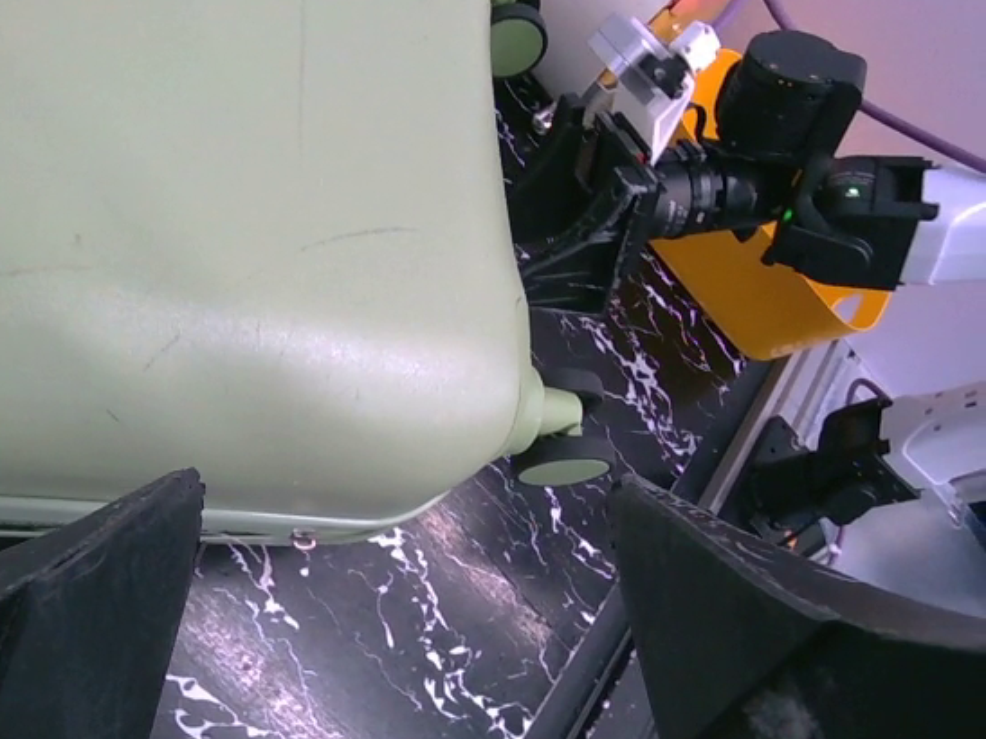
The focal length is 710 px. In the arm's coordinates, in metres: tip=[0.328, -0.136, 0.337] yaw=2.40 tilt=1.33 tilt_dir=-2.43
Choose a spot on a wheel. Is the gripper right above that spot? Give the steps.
Wheel: pixel (520, 42)
Where the gripper would land: (276, 571)
Gap right in the picture ≈ 0.144 m
Gap up in the picture ≈ 0.370 m
Picture right, in the arm's axes = (cos(yaw), sin(yaw)) = (cos(2.40), sin(2.40)) = (-0.737, 0.675)
Picture up, in the arm's axes = (-sin(yaw), cos(yaw)) = (-0.675, -0.737)
Move = gap right × picture right + gap up × picture up = 0.144 × (-0.737, 0.675) + 0.370 × (-0.675, -0.737) = (-0.356, -0.175) m
Target = tip + move = (0.328, -0.136) + (-0.356, -0.175) = (-0.028, -0.311) m
Length of the move = √((-0.356)² + (-0.175)²) = 0.397 m
Lined up (within 0.02 m)? 0.397 ≥ 0.02, so no
